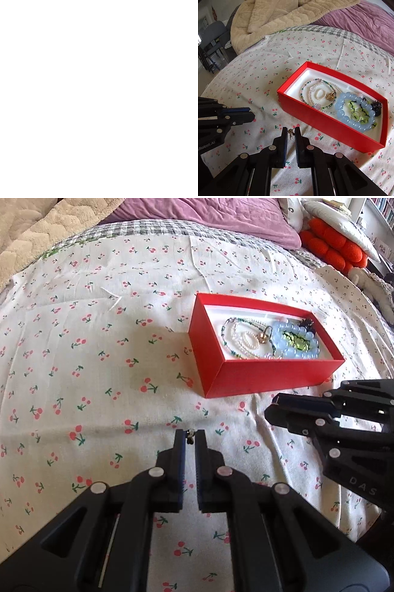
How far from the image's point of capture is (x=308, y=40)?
32.7 cm

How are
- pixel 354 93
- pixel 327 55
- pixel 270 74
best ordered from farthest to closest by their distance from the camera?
1. pixel 327 55
2. pixel 270 74
3. pixel 354 93

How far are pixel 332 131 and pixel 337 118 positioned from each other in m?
0.020

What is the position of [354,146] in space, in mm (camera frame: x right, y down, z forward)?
(97, 75, 114)

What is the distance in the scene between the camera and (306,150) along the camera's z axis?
73mm

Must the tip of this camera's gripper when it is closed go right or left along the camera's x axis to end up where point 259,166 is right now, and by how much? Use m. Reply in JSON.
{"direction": "left", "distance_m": 0.021}

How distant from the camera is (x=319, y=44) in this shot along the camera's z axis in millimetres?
314

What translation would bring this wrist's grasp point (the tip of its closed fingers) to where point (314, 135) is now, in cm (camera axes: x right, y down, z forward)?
(3.7, 1.5, 2.0)

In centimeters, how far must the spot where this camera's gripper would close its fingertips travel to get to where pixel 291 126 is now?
3.3

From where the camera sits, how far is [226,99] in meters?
0.208

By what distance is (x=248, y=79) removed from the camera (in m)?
0.244

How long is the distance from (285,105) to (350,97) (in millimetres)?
110

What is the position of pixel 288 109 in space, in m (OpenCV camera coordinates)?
(-0.013, 0.018, 0.156)

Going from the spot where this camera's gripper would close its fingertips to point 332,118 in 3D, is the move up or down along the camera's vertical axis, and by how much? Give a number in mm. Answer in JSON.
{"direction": "up", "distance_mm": 25}

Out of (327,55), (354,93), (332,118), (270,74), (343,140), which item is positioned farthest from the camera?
(327,55)

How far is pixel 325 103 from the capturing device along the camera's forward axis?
0.139 m

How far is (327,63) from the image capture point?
0.248 metres

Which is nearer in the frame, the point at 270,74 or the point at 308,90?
the point at 308,90

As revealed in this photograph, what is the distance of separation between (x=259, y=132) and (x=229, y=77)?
273mm

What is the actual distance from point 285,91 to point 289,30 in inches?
15.90

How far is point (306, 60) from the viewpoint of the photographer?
0.256m

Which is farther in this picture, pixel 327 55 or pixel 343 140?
pixel 327 55

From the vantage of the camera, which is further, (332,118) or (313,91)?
(313,91)

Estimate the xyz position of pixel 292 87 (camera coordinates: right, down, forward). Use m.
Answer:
(-0.006, -0.017, 0.155)

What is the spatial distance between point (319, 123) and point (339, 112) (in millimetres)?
33

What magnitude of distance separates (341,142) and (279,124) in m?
0.114

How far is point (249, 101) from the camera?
18.4cm
